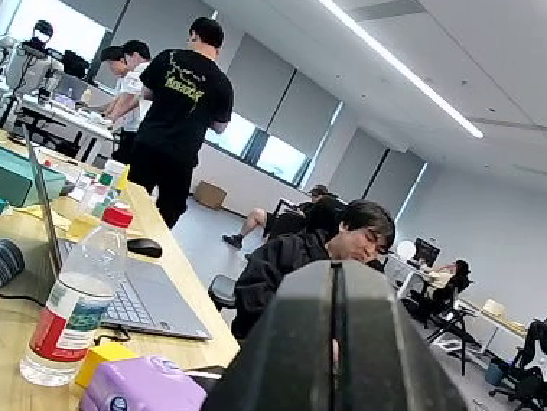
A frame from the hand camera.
(1) the camera and the spot at (403, 345) less than 5 inches apart?
Solution: Yep
(2) Which is nearest the camera out of the spot at (133, 273) and the spot at (107, 254)?
Solution: The spot at (107, 254)
(3) What is the distance between the camera and the spot at (35, 371)?
Solution: Around 17.3 inches
(4) Tell me: the spot at (173, 367) or the spot at (88, 199), which is nearer the camera?
Solution: The spot at (173, 367)
